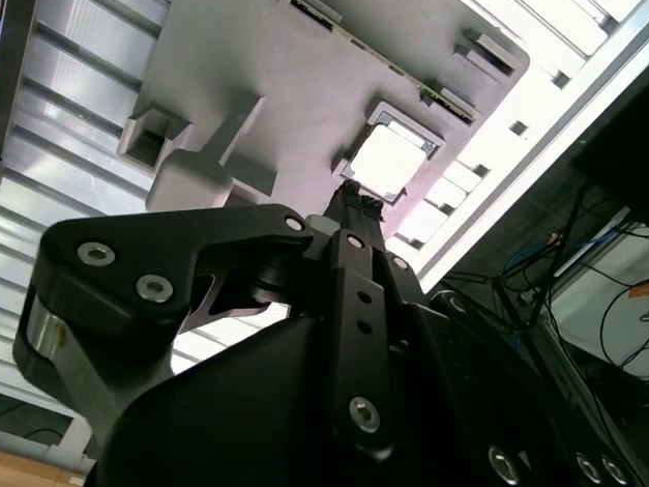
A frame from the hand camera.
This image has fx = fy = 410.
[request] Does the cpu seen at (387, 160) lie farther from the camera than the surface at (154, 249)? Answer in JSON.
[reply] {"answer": true}
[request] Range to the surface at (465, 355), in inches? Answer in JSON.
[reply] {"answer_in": 3.5}
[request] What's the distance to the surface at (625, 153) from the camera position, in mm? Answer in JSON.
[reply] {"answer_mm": 1084}
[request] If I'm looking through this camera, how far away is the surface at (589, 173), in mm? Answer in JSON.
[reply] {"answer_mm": 1162}
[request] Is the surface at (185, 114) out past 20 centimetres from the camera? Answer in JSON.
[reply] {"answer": true}
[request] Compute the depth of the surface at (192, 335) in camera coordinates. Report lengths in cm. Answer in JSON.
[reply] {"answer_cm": 41.6}
